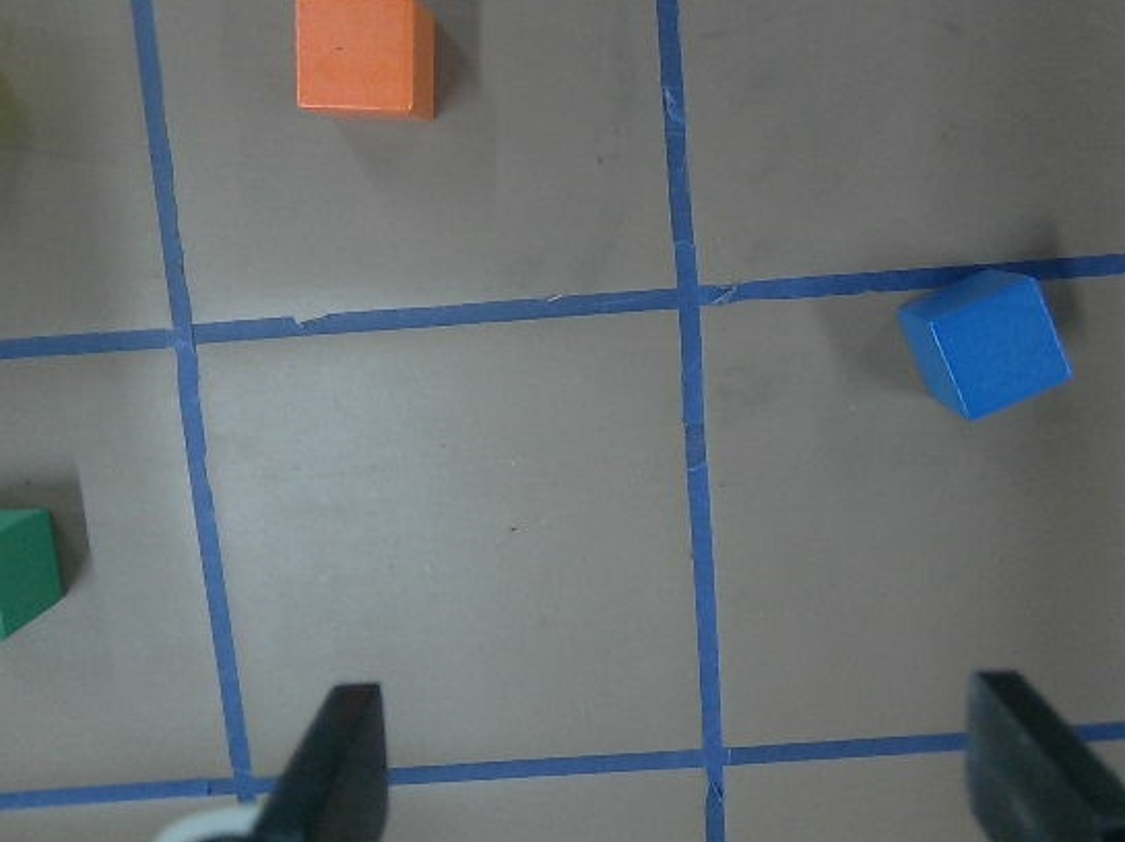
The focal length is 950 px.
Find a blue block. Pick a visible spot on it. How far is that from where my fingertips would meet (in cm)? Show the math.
Where the fingertips would meet: at (671, 705), depth ~ 16.0 cm
Blue block: at (981, 337), depth ~ 41.0 cm
Ahead = object depth - fingertip depth = 41.0 - 16.0 = 25.0 cm
Right of the fingertips ~ 15.0 cm
Down from the fingertips ~ -6.4 cm
Total distance = sqrt(ahead**2 + right**2 + down**2) = sqrt(25.0**2 + 15.0**2 + (-6.4)**2) = 29.8 cm
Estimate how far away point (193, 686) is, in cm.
49.2
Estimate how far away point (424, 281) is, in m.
0.460
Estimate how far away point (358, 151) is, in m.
0.452
